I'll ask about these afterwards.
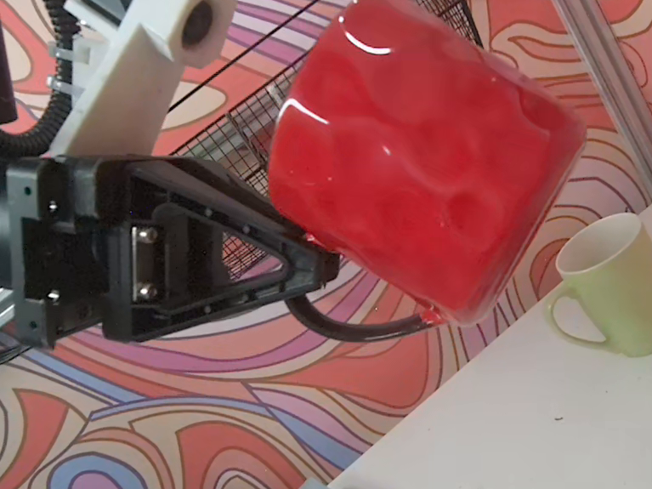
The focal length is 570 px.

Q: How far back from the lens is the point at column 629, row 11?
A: About 640 mm
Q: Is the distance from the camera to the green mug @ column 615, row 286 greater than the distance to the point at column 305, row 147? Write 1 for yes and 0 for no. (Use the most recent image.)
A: 1
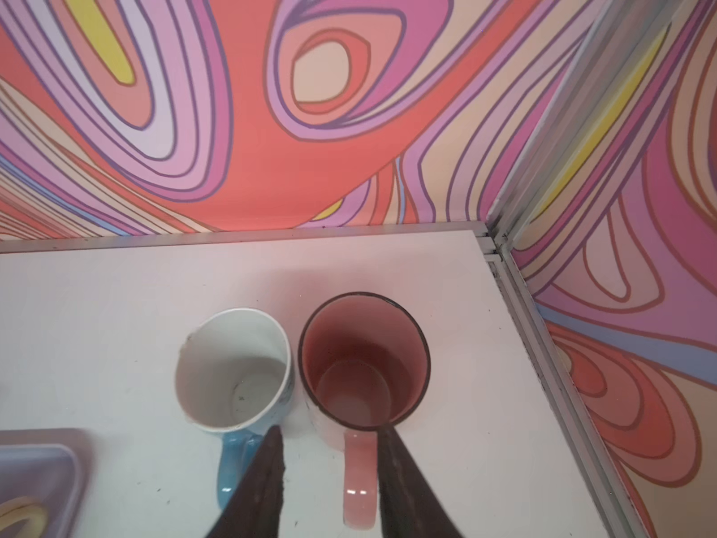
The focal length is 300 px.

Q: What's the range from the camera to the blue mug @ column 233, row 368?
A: About 266 mm
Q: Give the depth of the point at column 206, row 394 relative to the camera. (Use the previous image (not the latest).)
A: About 728 mm
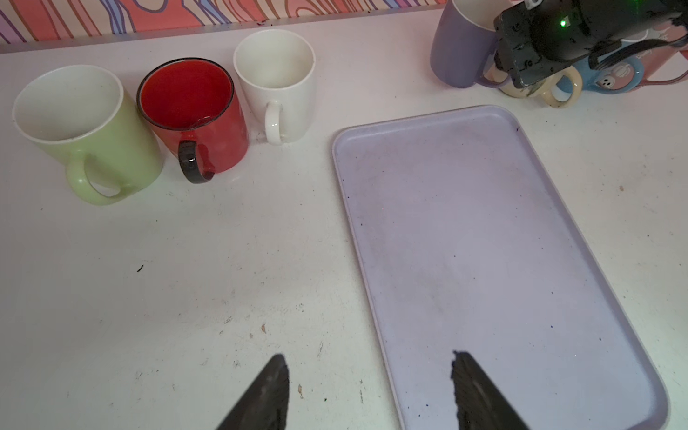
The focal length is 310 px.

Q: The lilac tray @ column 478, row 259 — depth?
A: About 349 mm
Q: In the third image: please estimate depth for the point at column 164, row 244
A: About 348 mm
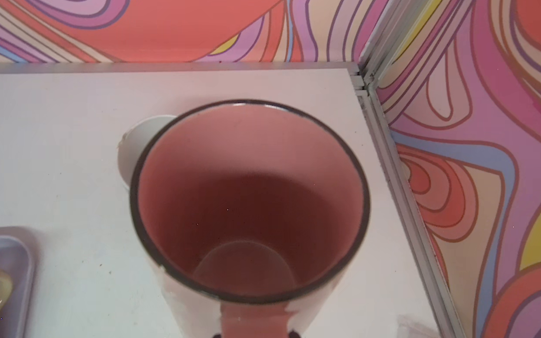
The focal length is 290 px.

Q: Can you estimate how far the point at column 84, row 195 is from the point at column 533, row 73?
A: About 481 mm
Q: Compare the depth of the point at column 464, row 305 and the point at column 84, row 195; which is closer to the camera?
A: The point at column 84, row 195
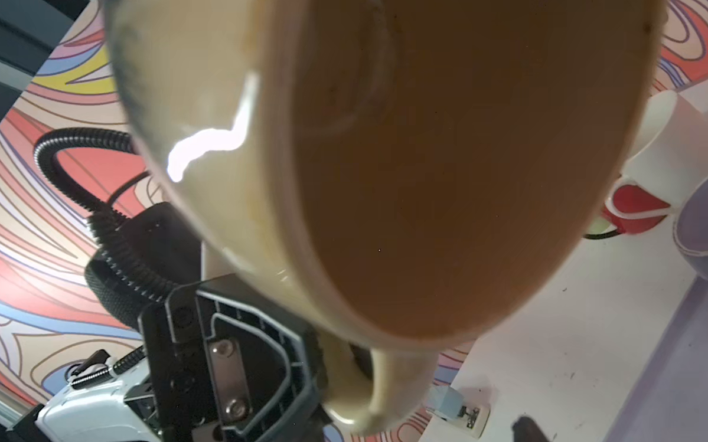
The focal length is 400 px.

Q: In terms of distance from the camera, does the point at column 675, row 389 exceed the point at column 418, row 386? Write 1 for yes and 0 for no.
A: 1
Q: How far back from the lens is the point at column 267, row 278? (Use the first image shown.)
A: About 232 mm
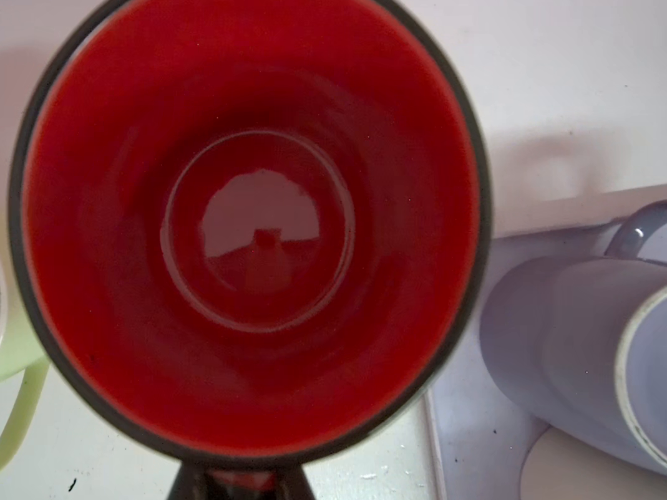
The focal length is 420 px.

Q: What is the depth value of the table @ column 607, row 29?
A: About 298 mm
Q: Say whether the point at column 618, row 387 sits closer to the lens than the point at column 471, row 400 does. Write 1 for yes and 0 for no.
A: 1
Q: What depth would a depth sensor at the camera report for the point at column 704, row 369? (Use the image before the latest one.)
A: About 263 mm
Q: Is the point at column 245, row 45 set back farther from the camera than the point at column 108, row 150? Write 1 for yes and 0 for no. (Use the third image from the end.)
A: 1
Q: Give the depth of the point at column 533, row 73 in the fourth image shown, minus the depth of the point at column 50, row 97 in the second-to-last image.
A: -525 mm
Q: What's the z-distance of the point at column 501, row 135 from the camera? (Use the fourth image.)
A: About 331 mm
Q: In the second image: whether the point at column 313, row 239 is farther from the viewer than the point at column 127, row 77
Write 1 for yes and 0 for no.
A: 1
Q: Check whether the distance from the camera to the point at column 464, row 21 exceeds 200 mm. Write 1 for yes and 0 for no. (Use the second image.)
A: 1
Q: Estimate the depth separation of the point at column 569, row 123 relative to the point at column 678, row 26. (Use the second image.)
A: About 79 mm
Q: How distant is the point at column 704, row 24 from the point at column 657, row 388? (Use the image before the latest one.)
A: About 448 mm
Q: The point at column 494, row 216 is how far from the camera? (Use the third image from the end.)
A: About 339 mm
